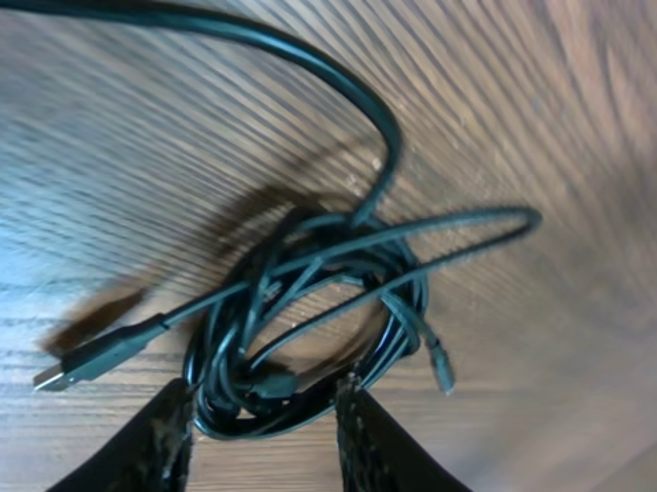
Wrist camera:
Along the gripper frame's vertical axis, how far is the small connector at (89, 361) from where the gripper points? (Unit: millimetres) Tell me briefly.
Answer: Go 32 millimeters down.
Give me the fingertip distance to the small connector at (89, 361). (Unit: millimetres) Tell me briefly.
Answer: Roughly 87 millimeters.
